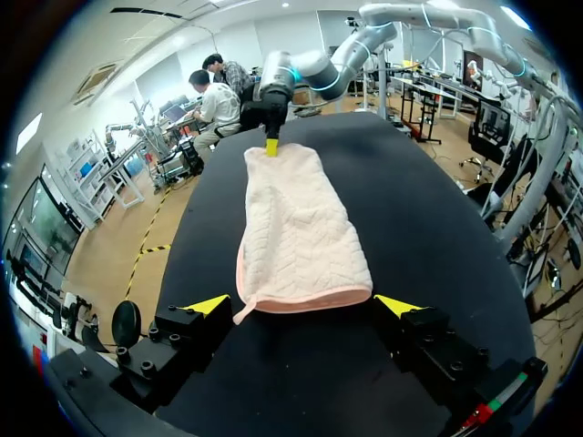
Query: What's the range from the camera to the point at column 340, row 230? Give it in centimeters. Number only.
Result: 27.3
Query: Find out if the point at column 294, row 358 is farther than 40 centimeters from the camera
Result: no
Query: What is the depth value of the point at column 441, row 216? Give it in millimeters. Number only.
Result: 304
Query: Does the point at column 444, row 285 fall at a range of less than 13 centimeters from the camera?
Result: no
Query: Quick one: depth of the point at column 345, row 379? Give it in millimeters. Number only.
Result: 177
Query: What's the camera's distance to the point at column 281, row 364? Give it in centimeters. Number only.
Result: 20.2
